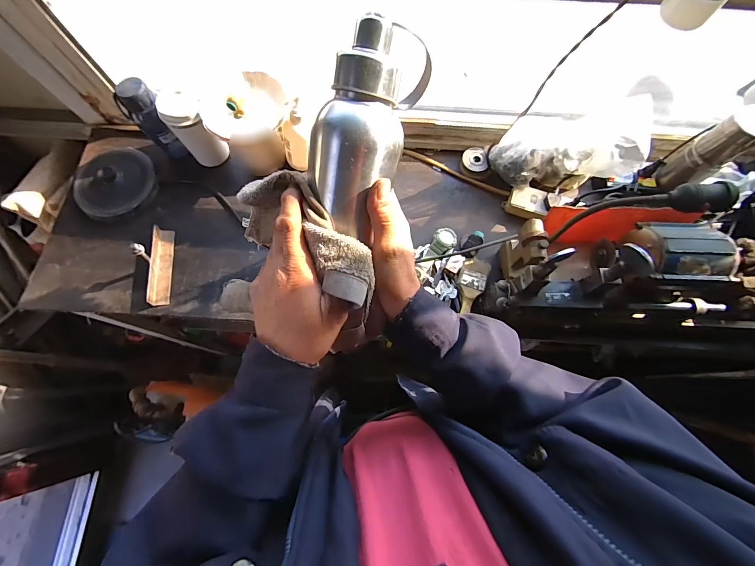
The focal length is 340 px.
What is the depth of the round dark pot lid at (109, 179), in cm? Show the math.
Endpoints: (72, 184), (157, 183)
True size ≈ 15.6 cm
Size in the image = sqrt((157 - 72)^2 + (184 - 183)^2) = 85 px
Distance from the camera = focal length * true size / size in the image = 340 * 15.6 / 85 = 62.4 cm
